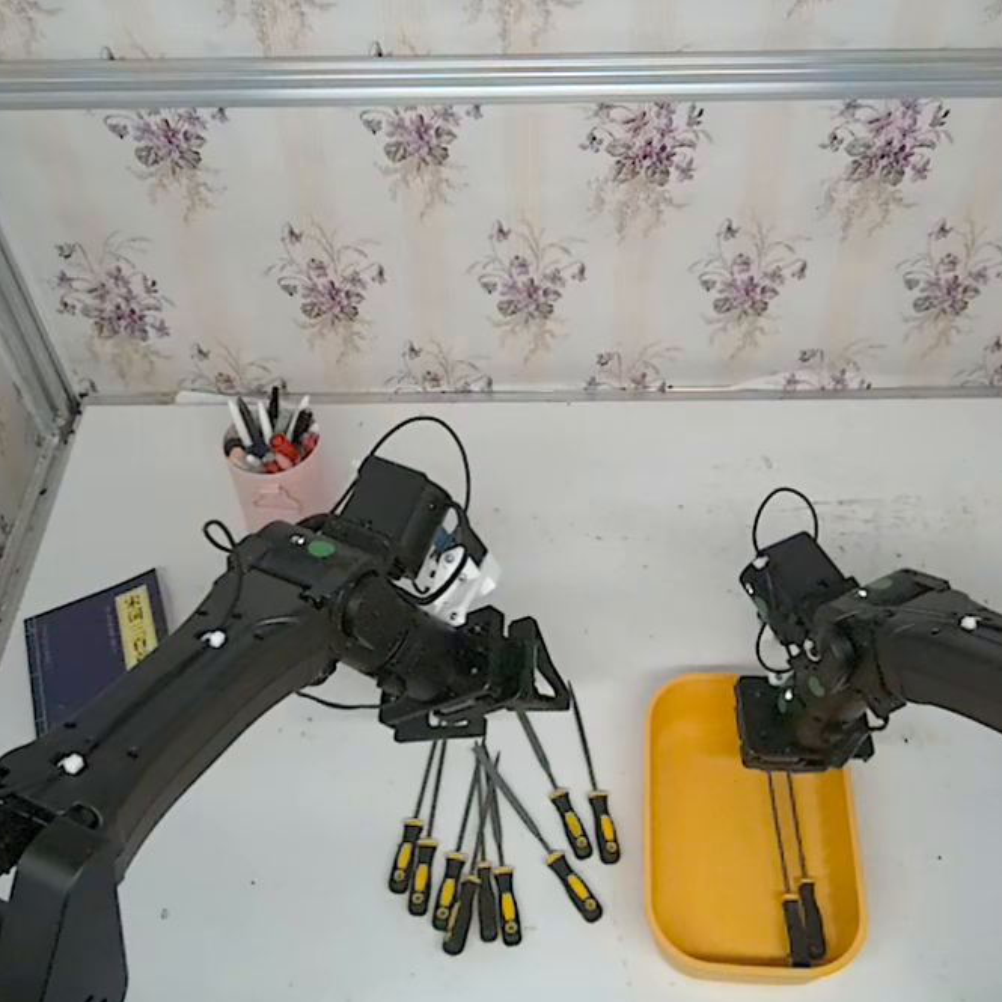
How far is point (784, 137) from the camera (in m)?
1.05
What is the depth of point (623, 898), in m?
0.87
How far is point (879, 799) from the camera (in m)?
0.92
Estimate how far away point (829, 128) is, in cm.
104.0
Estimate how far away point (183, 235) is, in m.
1.11
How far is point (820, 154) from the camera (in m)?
1.06
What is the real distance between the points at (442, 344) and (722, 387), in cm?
32.6
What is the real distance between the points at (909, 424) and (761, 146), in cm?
38.5
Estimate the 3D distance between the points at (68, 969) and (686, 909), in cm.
53.3
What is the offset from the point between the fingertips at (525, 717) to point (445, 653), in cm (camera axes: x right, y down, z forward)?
-5.1, -6.0, -8.7
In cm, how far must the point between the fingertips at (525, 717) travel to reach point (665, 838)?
18.2
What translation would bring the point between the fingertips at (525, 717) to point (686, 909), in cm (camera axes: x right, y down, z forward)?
12.5, 15.8, 4.3
